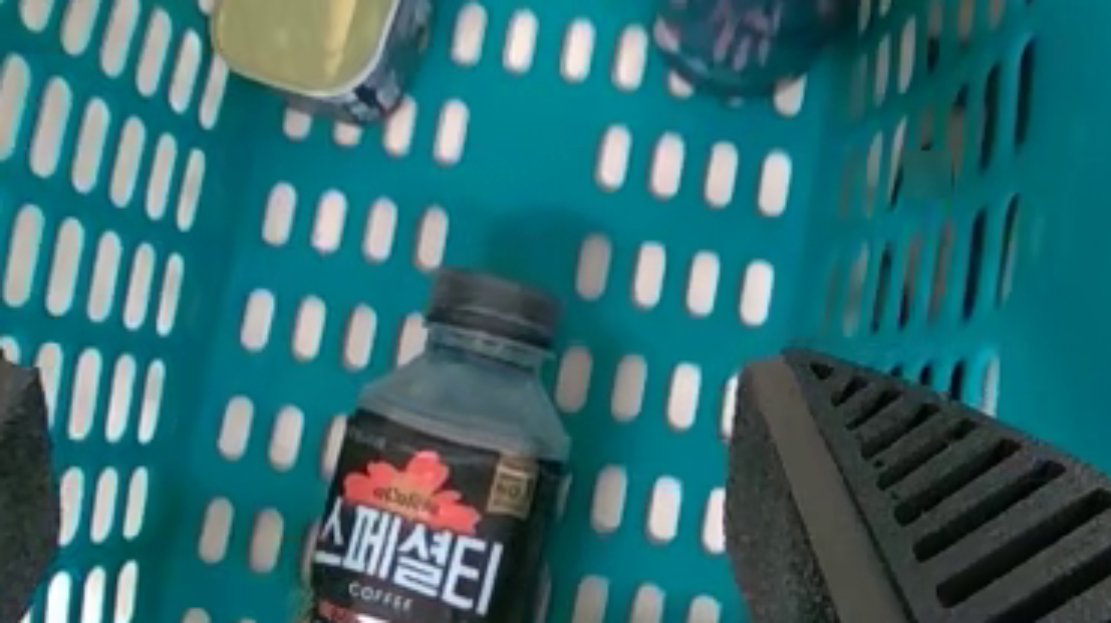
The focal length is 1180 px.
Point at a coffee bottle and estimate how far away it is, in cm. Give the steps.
Position in the image: (407, 579)
Edges: (311, 538), (536, 593)
Apparent size = √((536 - 311)² + (593 - 538)²) = 232 px
Actual size ≈ 6.5 cm
Distance = focal length × actual size / apparent size = 1180 × 6.5 / 232 = 33.1 cm
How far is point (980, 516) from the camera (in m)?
0.092
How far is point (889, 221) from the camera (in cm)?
31.3
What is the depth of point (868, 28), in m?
0.359
